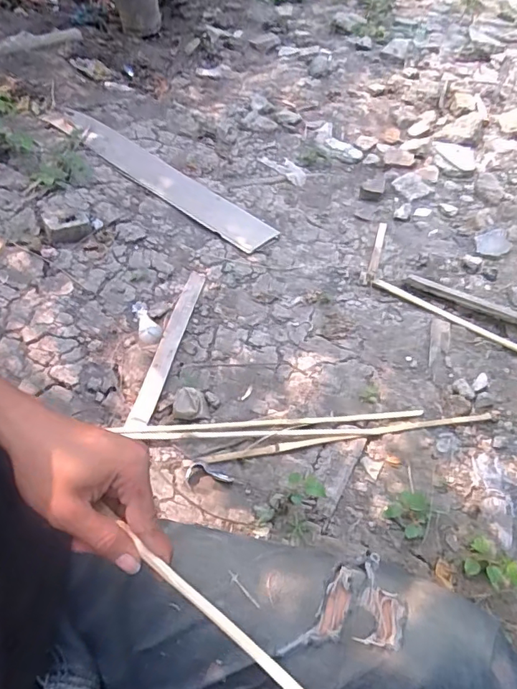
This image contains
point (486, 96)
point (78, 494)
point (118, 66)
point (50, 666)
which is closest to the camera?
point (78, 494)

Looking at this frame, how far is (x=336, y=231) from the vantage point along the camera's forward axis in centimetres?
128.4

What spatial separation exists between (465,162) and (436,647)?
137.2cm

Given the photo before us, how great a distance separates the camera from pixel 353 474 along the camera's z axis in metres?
0.872

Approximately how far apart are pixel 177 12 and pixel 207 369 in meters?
1.756

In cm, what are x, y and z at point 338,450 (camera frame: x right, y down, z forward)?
(14.6, 19.4, 89.4)

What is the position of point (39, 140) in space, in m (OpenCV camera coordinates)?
(-0.614, -0.572, 1.371)

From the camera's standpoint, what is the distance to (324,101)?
5.339 feet

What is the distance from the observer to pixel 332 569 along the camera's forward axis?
18.88 inches

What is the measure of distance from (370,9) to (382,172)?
110.9cm

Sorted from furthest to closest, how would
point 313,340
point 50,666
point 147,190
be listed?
point 147,190 > point 313,340 > point 50,666

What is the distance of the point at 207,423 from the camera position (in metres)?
0.898

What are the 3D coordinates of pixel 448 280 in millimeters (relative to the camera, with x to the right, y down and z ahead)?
(461, -155, 1186)

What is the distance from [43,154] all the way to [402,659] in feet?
4.520

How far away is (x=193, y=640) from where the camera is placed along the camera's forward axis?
1.411ft

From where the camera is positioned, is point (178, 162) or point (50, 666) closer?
point (50, 666)

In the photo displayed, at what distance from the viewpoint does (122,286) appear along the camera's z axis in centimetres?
108.8

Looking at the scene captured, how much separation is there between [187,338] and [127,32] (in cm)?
159.7

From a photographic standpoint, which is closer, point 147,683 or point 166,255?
point 147,683

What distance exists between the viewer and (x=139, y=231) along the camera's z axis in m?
1.188

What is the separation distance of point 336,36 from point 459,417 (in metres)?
1.610

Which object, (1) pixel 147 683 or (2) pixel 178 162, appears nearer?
(1) pixel 147 683

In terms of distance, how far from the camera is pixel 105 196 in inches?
49.46
